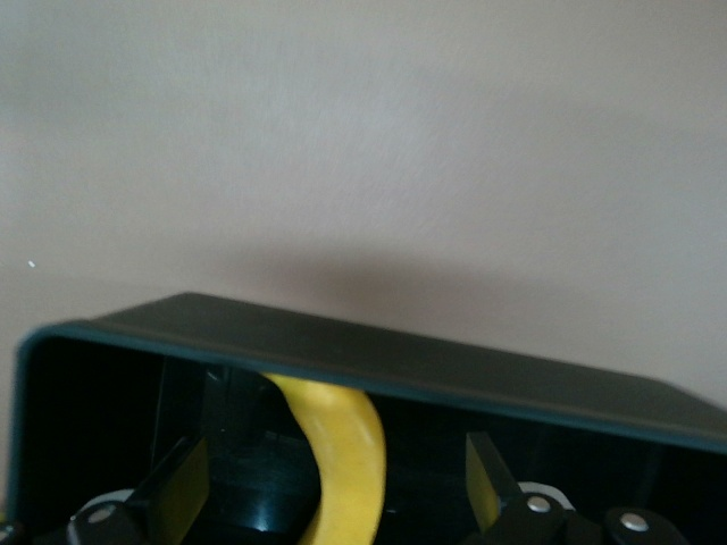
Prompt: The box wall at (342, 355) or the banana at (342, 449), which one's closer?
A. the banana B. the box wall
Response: B. the box wall

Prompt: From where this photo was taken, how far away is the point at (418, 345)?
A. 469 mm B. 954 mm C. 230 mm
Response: C. 230 mm

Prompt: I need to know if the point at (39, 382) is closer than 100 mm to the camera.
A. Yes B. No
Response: B. No

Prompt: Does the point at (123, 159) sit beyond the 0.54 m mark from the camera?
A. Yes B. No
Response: B. No

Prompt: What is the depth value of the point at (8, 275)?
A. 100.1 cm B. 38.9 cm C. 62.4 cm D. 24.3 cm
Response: D. 24.3 cm

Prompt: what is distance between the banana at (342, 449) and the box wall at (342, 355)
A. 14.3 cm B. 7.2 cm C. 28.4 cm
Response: B. 7.2 cm

